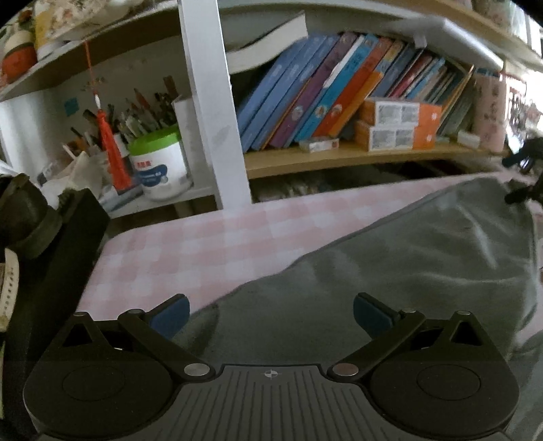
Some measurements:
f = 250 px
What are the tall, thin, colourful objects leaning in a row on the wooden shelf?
Books
Is the red tassel at (114, 153) more distant from the camera than 10 centimetres? Reply YES or NO.
YES
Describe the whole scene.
Two black gripper fingers extend over a rumpled grey-green cloth, which lies on a pink checked cloth. Behind it, shelves divided by a white post hold a slanted row of books, small orange and white boxes, a tub and other odds and ends.
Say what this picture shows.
A black gripper reaches over a grey-green cloth lying on a pink checked one, with cluttered shelves behind.
Would you say the pink checked cloth at (204, 244) is behind the green-lidded tub at (160, 163), depth-wise, from the camera's view? Reply YES or NO.
NO
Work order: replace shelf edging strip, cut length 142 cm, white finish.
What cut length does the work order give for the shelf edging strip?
The edging strip is to be cut to 142 cm.
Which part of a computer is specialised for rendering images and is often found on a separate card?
The graphics processor (GPU)
